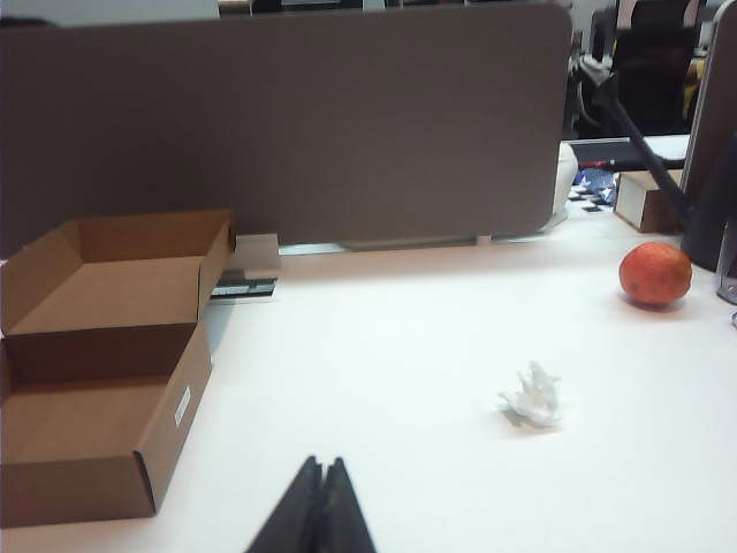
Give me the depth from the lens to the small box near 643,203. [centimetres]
Somewhere near 84cm.
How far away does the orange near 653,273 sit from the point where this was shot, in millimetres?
605mm from the camera.
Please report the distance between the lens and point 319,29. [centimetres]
That's 67cm.
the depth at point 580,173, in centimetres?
Somewhere near 112cm.
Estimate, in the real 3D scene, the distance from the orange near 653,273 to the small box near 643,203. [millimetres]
284mm or so.
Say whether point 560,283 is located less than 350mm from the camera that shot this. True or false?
False.
